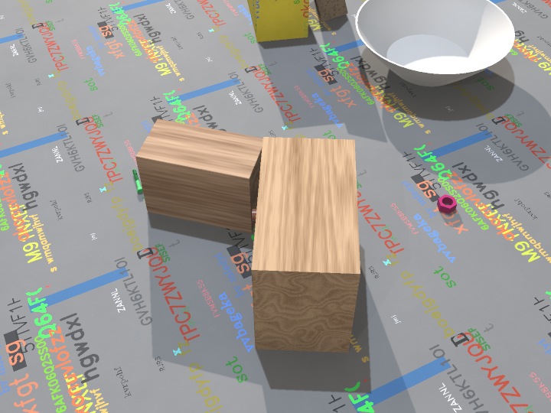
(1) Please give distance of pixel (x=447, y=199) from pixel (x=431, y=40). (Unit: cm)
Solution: 20.6
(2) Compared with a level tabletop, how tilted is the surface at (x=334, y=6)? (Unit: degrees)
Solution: 90
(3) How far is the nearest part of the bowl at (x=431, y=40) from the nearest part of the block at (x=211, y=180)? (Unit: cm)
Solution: 15.4
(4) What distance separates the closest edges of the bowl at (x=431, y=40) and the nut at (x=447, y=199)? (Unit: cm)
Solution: 10.9
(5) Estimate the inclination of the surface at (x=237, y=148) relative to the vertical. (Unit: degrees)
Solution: 90
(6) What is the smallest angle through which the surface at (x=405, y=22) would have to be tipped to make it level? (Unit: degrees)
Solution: 47
